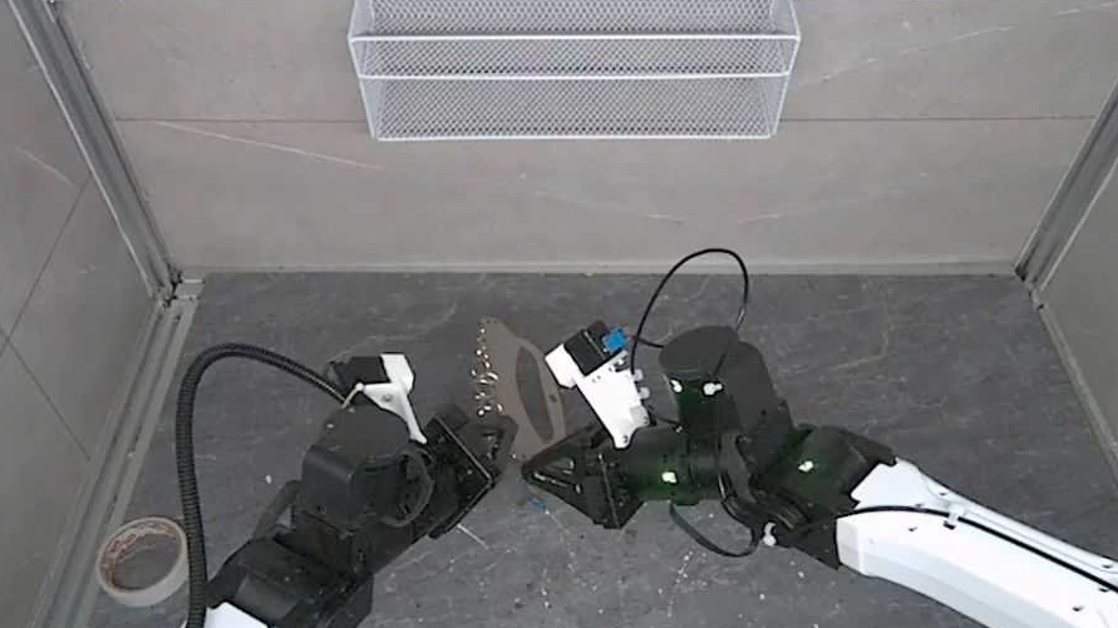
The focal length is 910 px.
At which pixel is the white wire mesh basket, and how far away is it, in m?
(666, 65), 0.897 m
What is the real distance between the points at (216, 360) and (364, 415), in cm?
11.5
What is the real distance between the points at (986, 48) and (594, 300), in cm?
53.8
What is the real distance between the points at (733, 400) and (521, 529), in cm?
44.9
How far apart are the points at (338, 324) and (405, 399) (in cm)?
49.9
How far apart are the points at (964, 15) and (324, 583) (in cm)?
87.6
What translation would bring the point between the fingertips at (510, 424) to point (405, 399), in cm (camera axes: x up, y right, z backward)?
2.4, -7.8, 6.2
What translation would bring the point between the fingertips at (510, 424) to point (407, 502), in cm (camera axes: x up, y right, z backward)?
-3.9, -6.0, 16.2
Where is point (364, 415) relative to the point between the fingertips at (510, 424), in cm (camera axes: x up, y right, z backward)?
2.0, -8.6, 17.6
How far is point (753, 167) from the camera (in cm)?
113.3
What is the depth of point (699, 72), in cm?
89.7
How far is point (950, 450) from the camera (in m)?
1.059
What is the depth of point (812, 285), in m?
1.220
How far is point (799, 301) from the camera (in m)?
1.207
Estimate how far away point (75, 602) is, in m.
0.959
